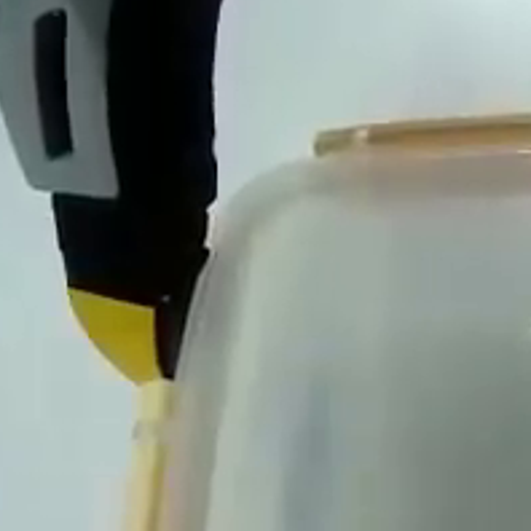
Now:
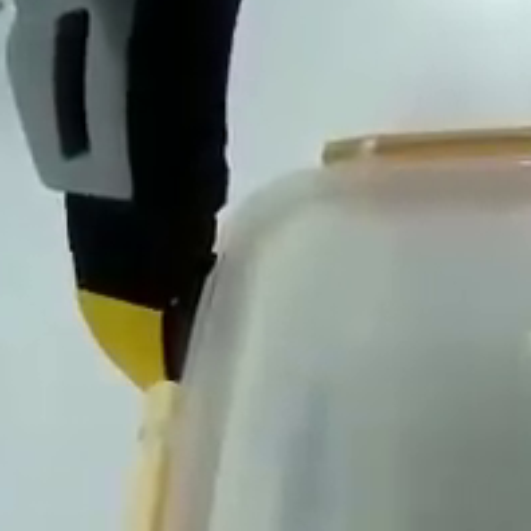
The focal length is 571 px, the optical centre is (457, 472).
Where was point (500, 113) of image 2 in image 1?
[490, 101]
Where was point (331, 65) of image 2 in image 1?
[328, 54]
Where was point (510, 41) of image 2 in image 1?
[506, 28]
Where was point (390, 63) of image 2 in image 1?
[386, 51]
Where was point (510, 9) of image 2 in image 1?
out of view
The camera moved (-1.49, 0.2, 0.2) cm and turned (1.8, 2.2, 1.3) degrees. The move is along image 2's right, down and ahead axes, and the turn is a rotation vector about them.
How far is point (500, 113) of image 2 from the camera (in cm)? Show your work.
Same point in image 1: (490, 101)
Lens distortion: too large to triangulate
Depth by eye ≈ 19.9 cm
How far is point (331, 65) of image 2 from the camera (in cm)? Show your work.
Same point in image 1: (328, 54)
Lens distortion: too large to triangulate
Depth by eye ≈ 22.6 cm
